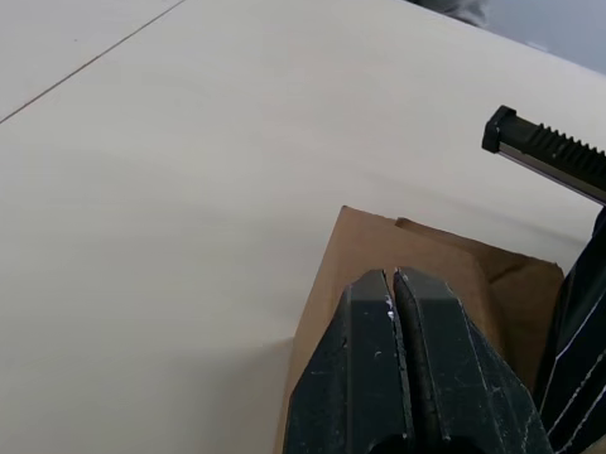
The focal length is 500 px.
I'd like the distance from the camera to point x=294, y=425. 6.1 centimetres.
Estimate the distance from the camera to point x=124, y=17. 36.1 centimetres.
Looking at this photo, what's the depth of point x=451, y=353? 6.4 centimetres.
Camera distance of point x=44, y=107? 25.9 centimetres.
